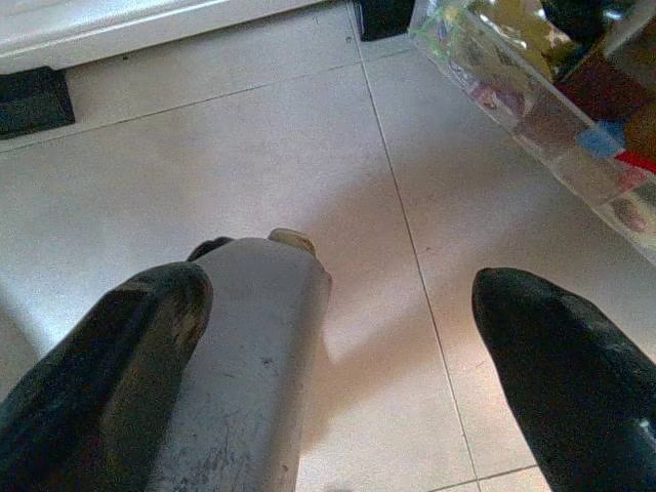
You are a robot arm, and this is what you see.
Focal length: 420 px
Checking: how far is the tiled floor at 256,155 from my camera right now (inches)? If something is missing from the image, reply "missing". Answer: 22.2 inches
